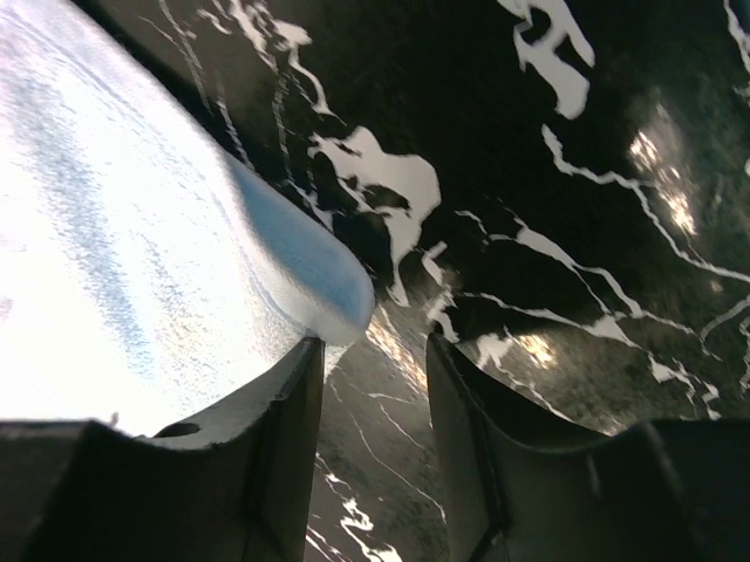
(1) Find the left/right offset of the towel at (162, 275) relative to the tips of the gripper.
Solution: 7.4 centimetres to the left
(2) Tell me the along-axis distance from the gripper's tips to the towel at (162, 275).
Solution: 2.5 centimetres
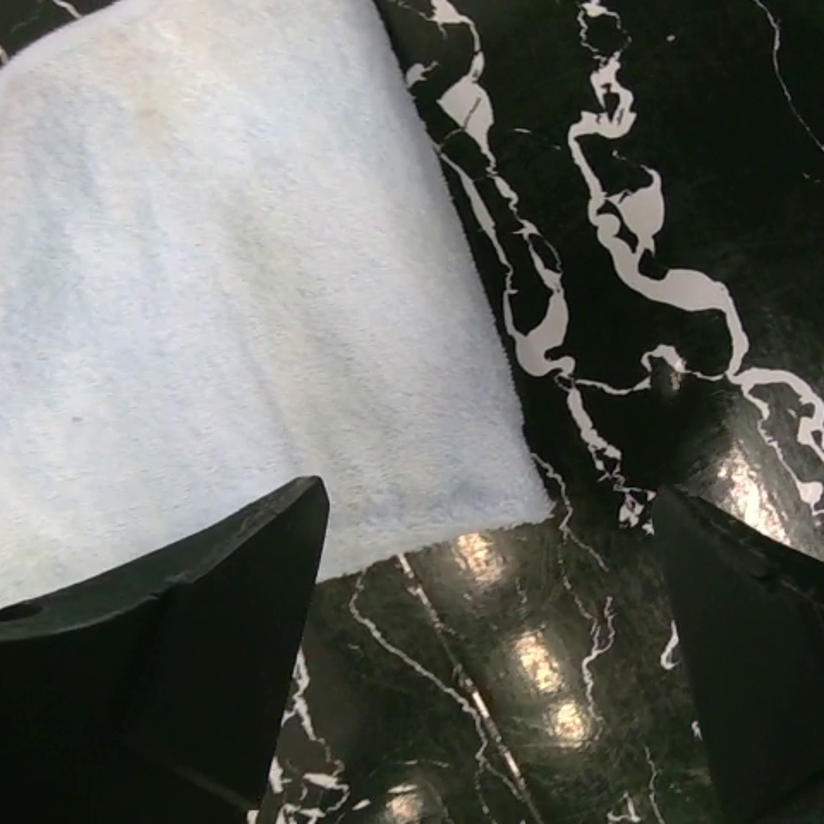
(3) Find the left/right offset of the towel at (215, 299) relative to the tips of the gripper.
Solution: 8.8 centimetres to the left
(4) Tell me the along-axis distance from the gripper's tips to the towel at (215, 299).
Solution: 8.2 centimetres
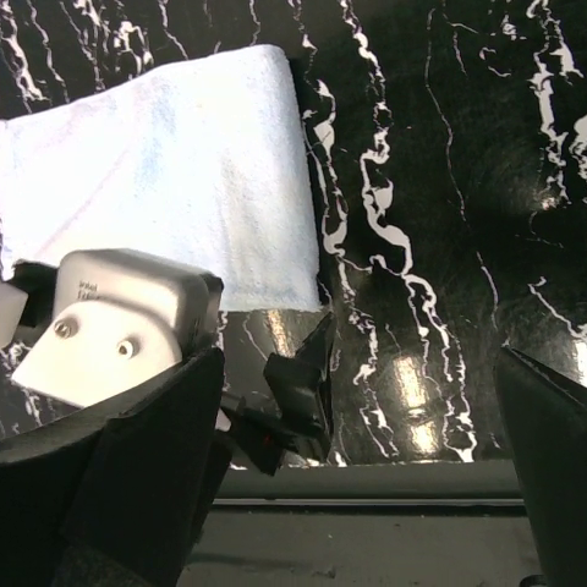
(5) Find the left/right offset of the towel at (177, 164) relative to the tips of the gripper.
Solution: 14.3 centimetres to the left
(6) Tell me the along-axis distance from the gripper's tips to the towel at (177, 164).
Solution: 24.2 centimetres
